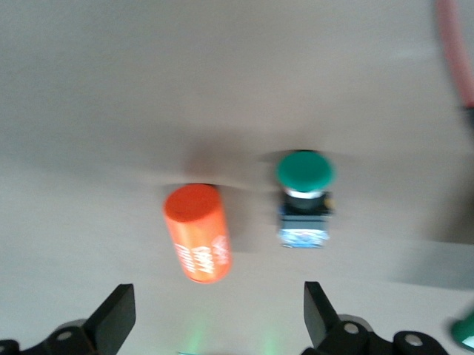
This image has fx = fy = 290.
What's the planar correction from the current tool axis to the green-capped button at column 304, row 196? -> right 2.1 inches; up 1.9 inches
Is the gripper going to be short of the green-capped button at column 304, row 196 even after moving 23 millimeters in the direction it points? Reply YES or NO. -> YES
